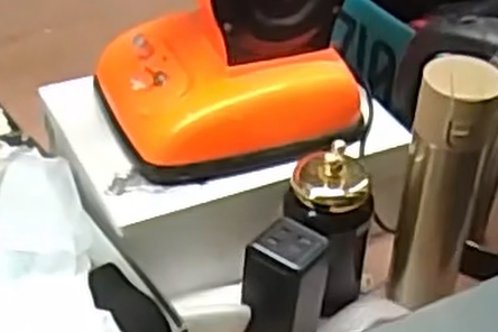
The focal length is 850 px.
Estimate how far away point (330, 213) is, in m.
0.71
